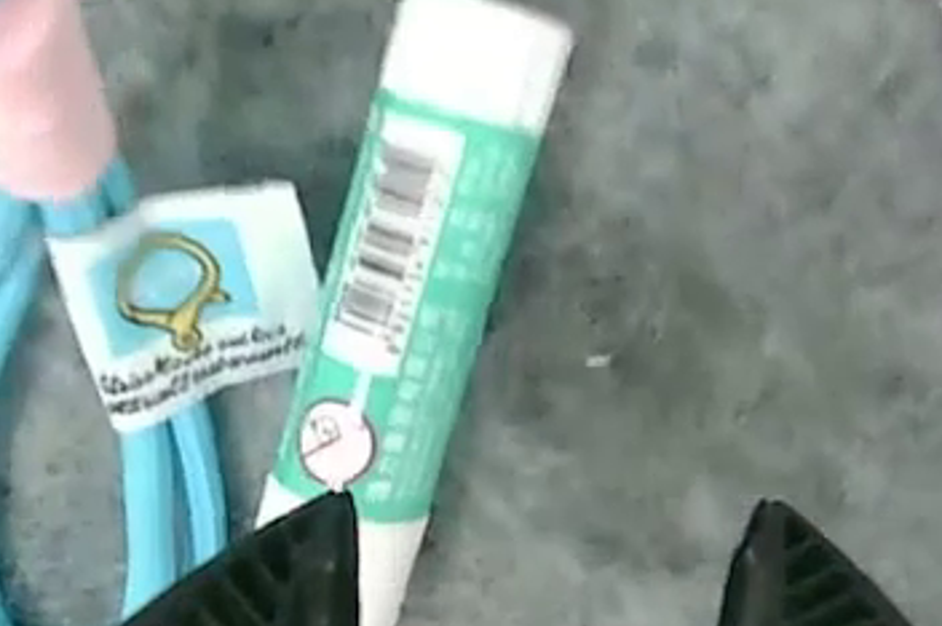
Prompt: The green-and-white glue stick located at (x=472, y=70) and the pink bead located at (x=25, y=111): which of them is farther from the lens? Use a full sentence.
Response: Between the green-and-white glue stick located at (x=472, y=70) and the pink bead located at (x=25, y=111), the one lying at greater depth is the green-and-white glue stick.

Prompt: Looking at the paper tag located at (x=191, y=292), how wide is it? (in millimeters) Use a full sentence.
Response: Measured across, the paper tag located at (x=191, y=292) comes to 29 mm.

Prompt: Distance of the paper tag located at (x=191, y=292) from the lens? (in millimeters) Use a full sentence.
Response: The distance between the lens and the paper tag located at (x=191, y=292) is 141 mm.

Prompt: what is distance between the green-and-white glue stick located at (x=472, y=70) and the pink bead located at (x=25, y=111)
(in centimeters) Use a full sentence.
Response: From the green-and-white glue stick located at (x=472, y=70) to the pink bead located at (x=25, y=111) it is 4.6 cm.

